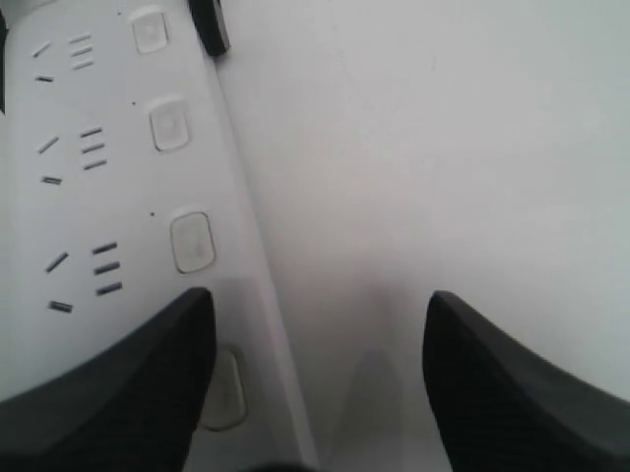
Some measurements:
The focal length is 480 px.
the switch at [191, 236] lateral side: left
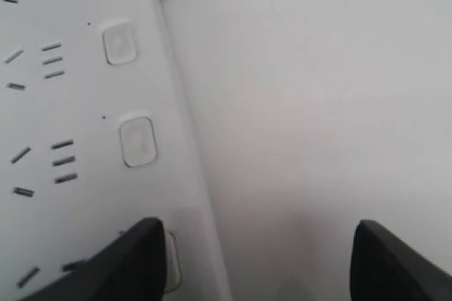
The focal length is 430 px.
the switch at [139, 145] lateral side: left
